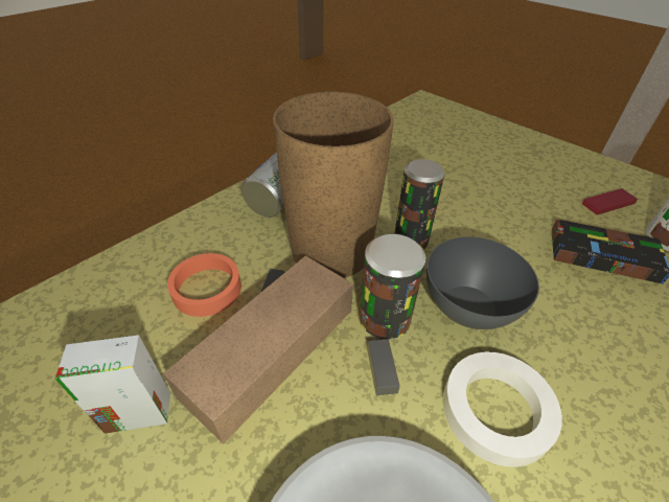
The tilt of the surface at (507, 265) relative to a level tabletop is 72 degrees.
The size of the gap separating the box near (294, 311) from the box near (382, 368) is 5 centimeters.
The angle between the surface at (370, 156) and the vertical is 1 degree.
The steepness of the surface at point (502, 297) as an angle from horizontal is 49 degrees.
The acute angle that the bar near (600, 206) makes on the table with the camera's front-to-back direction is 67 degrees.
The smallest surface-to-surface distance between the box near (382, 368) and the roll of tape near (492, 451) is 5 centimeters.
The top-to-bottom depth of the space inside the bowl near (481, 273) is 6 centimeters.
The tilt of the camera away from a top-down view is 46 degrees.
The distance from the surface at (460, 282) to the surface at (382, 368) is 18 centimeters.
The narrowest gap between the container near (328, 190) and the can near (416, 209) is 3 centimeters.
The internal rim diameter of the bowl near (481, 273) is 13 centimeters.
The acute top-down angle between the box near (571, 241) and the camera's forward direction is 73 degrees.
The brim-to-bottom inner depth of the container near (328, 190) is 21 centimeters.
